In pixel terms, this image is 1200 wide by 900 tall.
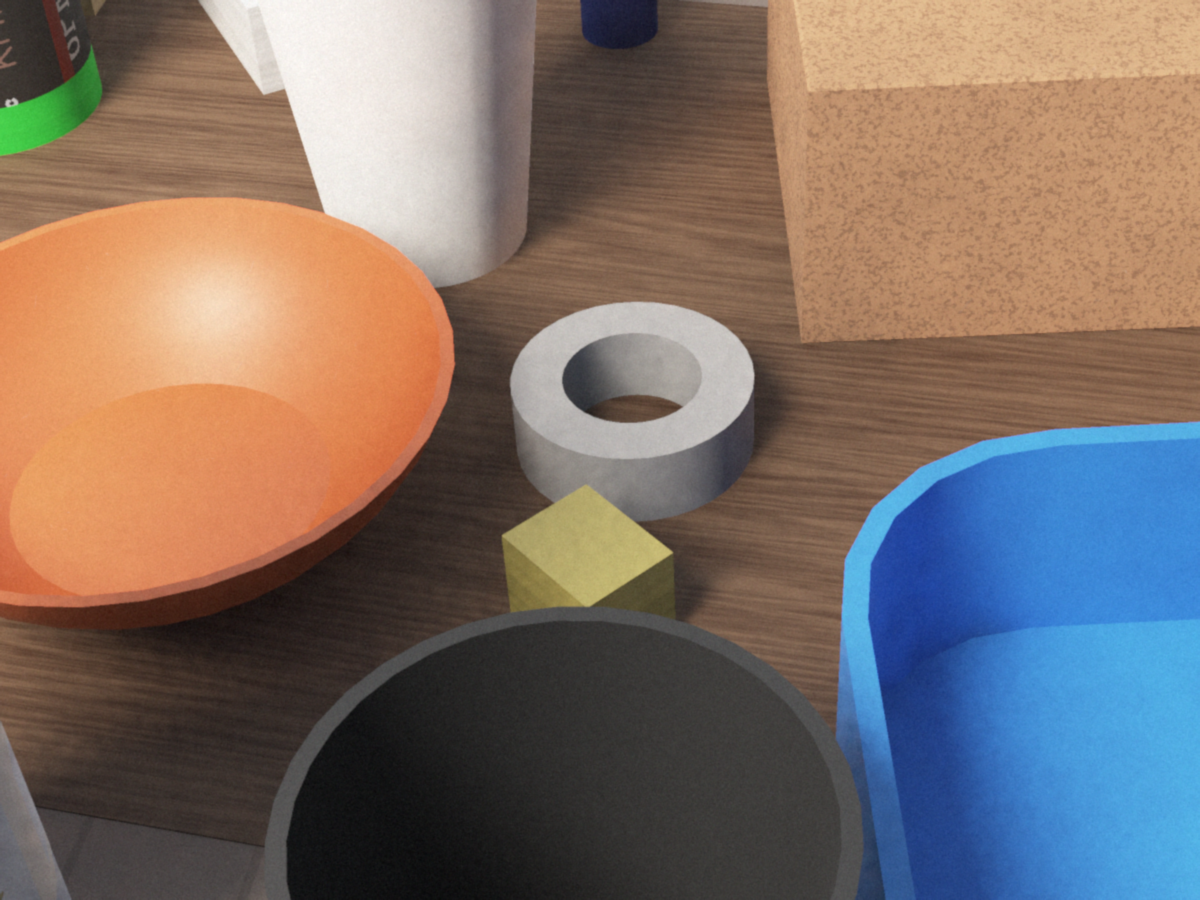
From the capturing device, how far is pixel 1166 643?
1.288 ft

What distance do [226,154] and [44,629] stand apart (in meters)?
0.184

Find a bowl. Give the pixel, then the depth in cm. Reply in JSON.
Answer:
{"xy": [201, 404], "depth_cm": 46.3}

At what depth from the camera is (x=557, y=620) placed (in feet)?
0.981

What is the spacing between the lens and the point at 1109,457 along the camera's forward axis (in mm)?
366

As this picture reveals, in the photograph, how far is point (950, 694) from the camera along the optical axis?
1.264 feet

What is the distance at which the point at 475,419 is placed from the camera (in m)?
0.460

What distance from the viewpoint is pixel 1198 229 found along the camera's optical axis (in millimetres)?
451

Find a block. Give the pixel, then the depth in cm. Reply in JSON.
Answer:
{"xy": [587, 560], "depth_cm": 38.8}

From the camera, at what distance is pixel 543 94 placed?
1.858 ft

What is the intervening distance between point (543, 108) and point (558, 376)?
0.480 ft

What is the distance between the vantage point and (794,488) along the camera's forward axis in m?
0.436

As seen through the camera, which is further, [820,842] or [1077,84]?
[1077,84]

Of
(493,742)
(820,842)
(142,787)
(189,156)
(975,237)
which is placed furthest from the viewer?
(189,156)

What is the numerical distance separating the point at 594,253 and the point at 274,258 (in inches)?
3.42

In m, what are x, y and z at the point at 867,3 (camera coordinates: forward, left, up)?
(0.452, -0.063, 0.105)

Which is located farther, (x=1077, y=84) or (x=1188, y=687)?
(x=1077, y=84)

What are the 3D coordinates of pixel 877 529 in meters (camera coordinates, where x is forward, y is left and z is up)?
(0.349, -0.050, -0.014)

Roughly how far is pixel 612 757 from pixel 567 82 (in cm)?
30.3
